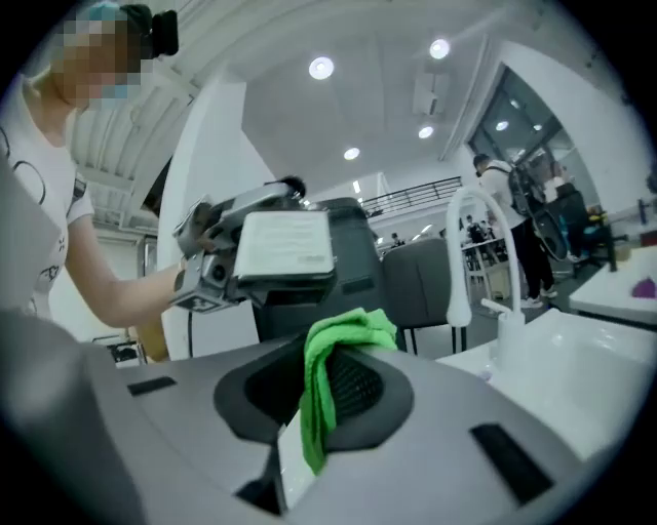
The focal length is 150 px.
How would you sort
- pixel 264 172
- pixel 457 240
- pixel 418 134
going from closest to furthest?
pixel 457 240 < pixel 264 172 < pixel 418 134

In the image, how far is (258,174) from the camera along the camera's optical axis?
2397mm

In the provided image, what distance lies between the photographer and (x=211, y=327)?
0.356 m

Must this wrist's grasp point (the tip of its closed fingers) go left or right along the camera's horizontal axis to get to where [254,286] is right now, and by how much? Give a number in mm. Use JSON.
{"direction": "left", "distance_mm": 37}

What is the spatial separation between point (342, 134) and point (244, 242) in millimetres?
5402

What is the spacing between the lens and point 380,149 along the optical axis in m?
4.358

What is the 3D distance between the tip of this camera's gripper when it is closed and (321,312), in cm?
43.9

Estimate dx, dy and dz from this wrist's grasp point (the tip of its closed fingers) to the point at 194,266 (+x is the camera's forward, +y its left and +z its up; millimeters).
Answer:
(34, 130, 48)

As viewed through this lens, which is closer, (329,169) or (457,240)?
(457,240)

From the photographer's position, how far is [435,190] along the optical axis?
174.56 inches

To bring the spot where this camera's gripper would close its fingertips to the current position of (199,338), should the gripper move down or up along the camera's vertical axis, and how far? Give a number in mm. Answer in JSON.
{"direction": "down", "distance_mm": 145}

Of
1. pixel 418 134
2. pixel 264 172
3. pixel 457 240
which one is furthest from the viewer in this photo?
pixel 418 134

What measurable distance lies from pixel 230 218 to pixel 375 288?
0.508 metres

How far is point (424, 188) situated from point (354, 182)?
2.588 meters

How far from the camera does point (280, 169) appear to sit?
15.627ft

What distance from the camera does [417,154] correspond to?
14.607 feet

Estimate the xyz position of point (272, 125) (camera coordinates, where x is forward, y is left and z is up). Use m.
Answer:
(3.302, 1.312, 3.720)

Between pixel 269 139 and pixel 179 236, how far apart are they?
517.3 centimetres

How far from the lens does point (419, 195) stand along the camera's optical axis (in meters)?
4.654

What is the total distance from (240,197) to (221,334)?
16.16 inches

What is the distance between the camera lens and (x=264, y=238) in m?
0.104

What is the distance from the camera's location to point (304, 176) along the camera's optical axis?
5.241 m

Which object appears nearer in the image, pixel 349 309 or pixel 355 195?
pixel 349 309

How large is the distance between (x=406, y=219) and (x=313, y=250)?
5832 mm

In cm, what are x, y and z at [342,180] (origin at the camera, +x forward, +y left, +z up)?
(555.4, -83.4, 313.5)

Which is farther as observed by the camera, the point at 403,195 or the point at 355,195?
the point at 355,195

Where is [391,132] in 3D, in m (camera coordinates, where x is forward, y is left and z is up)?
(3.765, -2.223, 4.058)
